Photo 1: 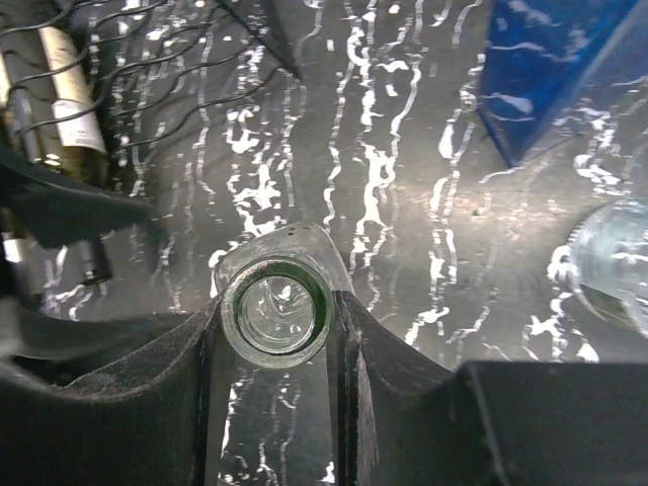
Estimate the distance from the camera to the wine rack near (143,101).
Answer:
43.6 centimetres
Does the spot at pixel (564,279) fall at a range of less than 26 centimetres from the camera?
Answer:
No
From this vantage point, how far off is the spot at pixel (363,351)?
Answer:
8.9 centimetres
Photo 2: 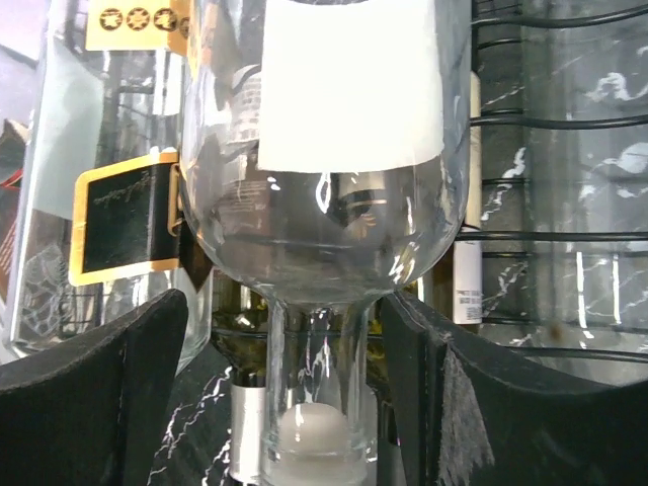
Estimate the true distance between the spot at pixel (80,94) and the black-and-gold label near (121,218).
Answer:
5.2 centimetres
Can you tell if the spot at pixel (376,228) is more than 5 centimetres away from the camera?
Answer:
Yes
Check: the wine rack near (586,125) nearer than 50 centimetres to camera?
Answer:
Yes
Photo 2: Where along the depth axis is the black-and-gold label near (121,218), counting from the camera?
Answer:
15.3 centimetres
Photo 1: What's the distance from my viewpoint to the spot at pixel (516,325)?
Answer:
34.1 centimetres
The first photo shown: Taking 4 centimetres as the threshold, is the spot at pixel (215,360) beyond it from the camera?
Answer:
Yes
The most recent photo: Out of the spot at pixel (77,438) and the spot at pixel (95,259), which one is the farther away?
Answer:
The spot at pixel (95,259)
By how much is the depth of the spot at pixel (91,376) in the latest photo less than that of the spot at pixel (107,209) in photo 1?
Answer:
20.1 centimetres
